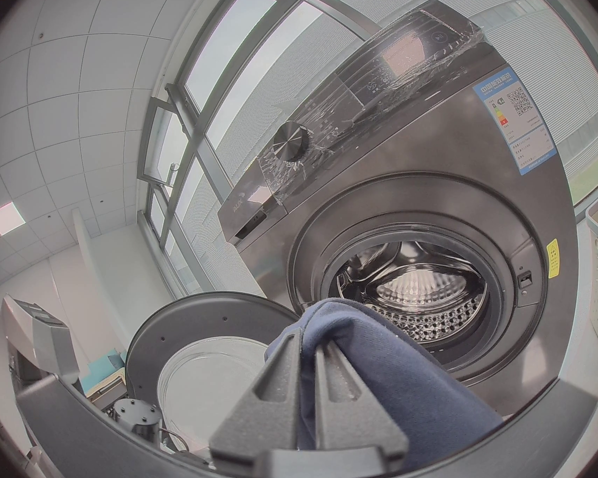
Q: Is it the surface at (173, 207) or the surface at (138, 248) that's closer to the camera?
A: Between the surface at (173, 207) and the surface at (138, 248), the one more in the foreground is the surface at (173, 207).
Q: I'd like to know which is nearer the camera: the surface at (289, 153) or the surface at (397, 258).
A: Between the surface at (289, 153) and the surface at (397, 258), the lens is nearest to the surface at (289, 153).
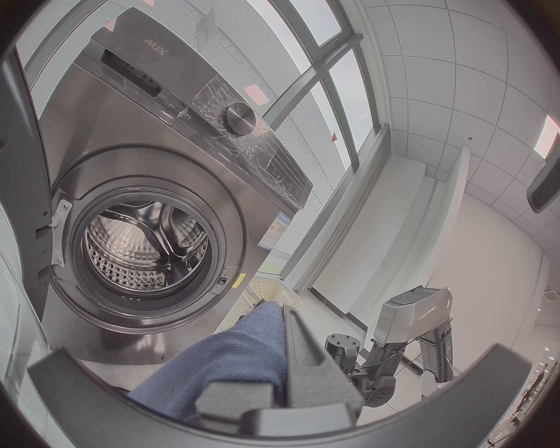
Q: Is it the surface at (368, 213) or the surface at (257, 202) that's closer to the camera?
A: Between the surface at (368, 213) and the surface at (257, 202), the one more in the foreground is the surface at (257, 202).
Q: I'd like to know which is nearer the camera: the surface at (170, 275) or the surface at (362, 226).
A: Between the surface at (170, 275) and the surface at (362, 226), the lens is nearest to the surface at (170, 275).
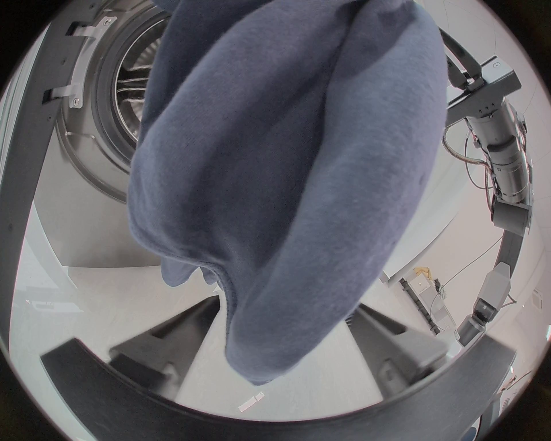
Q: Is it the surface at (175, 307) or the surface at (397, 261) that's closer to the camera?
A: Between the surface at (175, 307) and the surface at (397, 261), the one more in the foreground is the surface at (175, 307).
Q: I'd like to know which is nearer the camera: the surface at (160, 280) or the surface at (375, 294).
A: Between the surface at (160, 280) and the surface at (375, 294), the lens is nearest to the surface at (160, 280).
